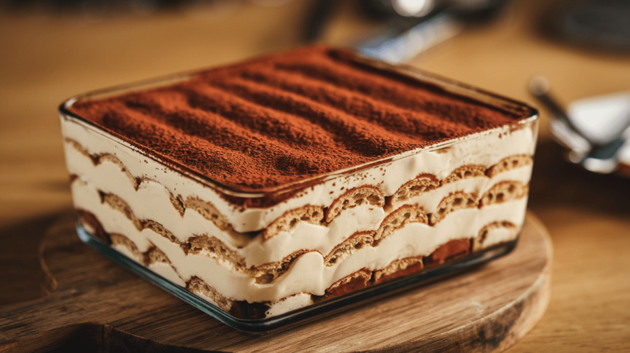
How much distance separates the camera from the glass baking dish (centimeters)? Answer: 50.8
Camera distance of pixel <230, 245> (centimeters)? Answer: 45.2
how far away is pixel <444, 96> from the camera in this shot
Report lengths in centimeters. Answer: 57.0
I want to know how far the glass baking dish @ <154, 254> is from pixel <154, 205>. Report lengths in centimeters. Answer: 3.3
Estimate the camera's range to pixel <616, 293>. Report lengths in centimeters. Answer: 54.5
What's the camera's distance to pixel <154, 205> (centimeters)? Answer: 48.8
Tell me the distance between pixel <616, 293> and pixel <230, 245>. Report lengths in centimeters. Answer: 22.4
